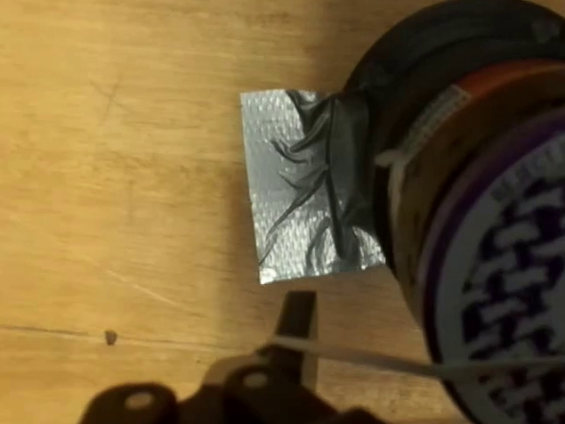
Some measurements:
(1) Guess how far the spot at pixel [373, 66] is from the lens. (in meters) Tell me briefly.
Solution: The spot at pixel [373, 66] sits 0.222 meters from the camera.
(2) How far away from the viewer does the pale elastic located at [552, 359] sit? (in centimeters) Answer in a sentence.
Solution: Along the camera's viewing axis, the pale elastic located at [552, 359] is 10.6 centimeters out.
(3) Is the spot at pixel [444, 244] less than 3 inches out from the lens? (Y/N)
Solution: N
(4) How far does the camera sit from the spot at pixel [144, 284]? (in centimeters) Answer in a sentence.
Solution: The range from the camera to the spot at pixel [144, 284] is 25.9 centimeters.
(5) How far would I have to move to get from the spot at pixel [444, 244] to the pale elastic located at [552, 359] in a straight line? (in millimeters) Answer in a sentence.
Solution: The segment joining the spot at pixel [444, 244] and the pale elastic located at [552, 359] has a length of 28 millimeters.
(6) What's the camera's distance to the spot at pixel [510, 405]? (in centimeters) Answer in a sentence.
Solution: The estimated depth of the spot at pixel [510, 405] from the camera is 10.9 centimeters.
